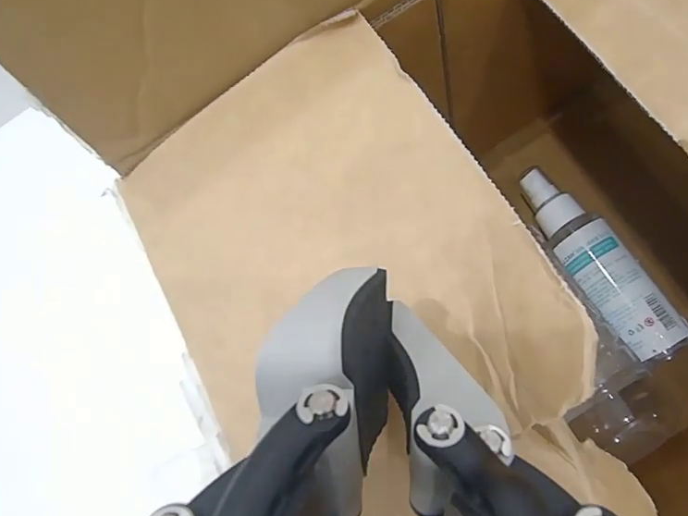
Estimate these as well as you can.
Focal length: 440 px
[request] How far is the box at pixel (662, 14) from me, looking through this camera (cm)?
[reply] 14.8 cm
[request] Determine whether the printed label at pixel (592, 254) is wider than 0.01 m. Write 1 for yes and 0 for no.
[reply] 1
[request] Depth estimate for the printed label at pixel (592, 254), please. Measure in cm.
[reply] 25.8 cm
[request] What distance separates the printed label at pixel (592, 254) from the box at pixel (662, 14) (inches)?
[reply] 5.3 in
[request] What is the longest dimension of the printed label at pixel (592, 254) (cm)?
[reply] 8.4 cm
